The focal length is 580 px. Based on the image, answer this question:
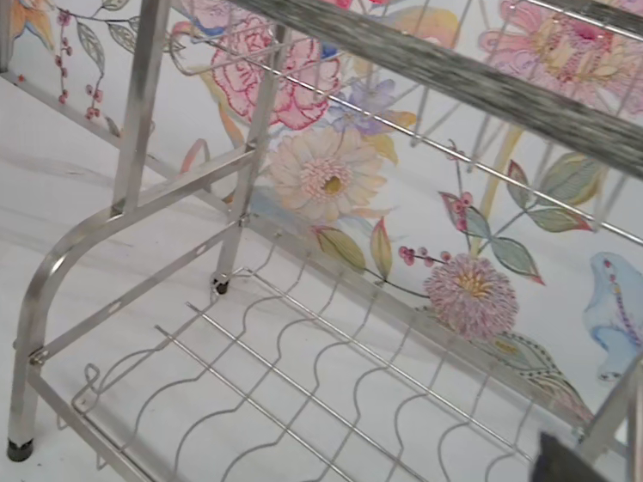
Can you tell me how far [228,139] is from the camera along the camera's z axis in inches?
27.61

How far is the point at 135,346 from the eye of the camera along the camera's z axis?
1.589ft

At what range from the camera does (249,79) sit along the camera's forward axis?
2.168 feet

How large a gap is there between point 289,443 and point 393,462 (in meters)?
0.082

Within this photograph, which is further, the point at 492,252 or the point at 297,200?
the point at 297,200

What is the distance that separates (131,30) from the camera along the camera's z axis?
69.9 centimetres

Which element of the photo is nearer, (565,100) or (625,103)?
(565,100)

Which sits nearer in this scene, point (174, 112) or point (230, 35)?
point (230, 35)

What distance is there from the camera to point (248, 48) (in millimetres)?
648

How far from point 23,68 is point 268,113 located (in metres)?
0.539

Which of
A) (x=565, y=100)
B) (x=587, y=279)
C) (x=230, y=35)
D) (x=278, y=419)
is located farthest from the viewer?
(x=230, y=35)

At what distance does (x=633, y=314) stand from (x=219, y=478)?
41.0cm

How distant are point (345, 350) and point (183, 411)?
17.0 cm

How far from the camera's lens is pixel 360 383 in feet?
1.766

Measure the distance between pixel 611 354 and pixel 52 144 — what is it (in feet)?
2.103

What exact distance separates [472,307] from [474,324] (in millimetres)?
18

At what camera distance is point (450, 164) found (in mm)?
610

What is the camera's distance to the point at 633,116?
528mm

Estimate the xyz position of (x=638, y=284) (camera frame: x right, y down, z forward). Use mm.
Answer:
(284, 31, 587)

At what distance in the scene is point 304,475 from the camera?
1.478ft

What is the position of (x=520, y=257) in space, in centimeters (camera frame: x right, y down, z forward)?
(19.2, 0.9, 61.7)

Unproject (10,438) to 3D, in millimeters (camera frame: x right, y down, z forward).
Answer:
(-204, 119, 374)

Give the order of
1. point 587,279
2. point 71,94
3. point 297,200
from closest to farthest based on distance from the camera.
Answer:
1. point 587,279
2. point 297,200
3. point 71,94
